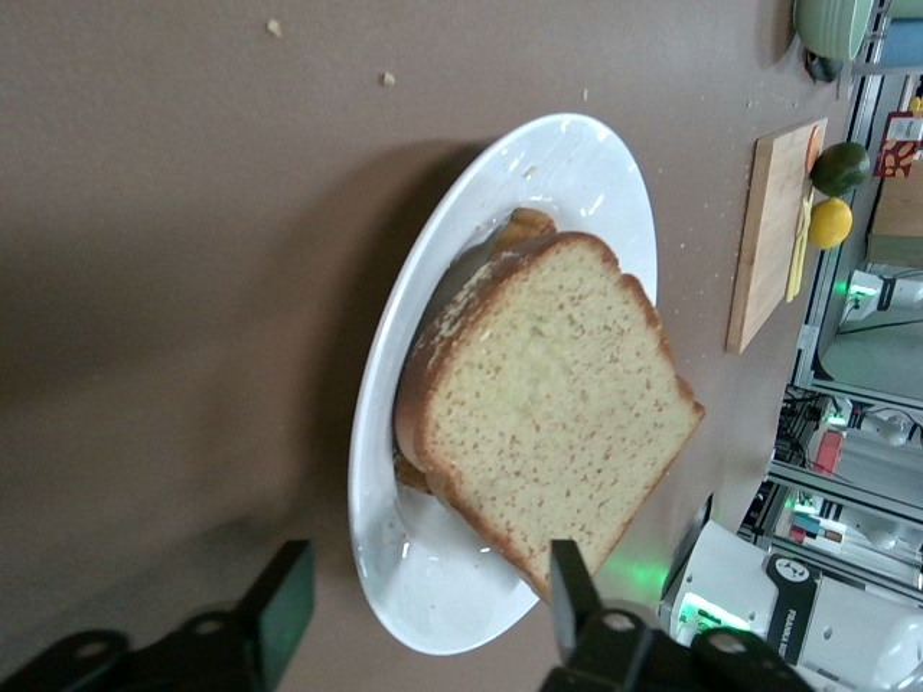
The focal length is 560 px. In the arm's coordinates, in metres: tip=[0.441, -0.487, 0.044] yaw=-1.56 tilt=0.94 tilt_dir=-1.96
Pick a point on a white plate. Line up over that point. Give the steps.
White plate: pixel (443, 594)
Where the gripper would land: (375, 530)
Error right in the image ≈ 0.034 m
Error up in the image ≈ -0.058 m
Image right, in the arm's axes = (cos(yaw), sin(yaw)) = (cos(-1.56), sin(-1.56)) = (0.011, -1.000)
Image up, in the arm's axes = (-sin(yaw), cos(yaw)) = (1.000, 0.011)
Move = error right × image right + error up × image up = 0.034 × (0.011, -1.000) + (-0.058) × (1.000, 0.011) = (-0.058, -0.035) m
Goal = tip + move = (0.441, -0.487) + (-0.058, -0.035) = (0.383, -0.522) m
Distance to move = √((-0.058)² + (-0.035)²) = 0.068 m
Lined up before the move (within 0.02 m)? 0.068 ≥ 0.02, so no
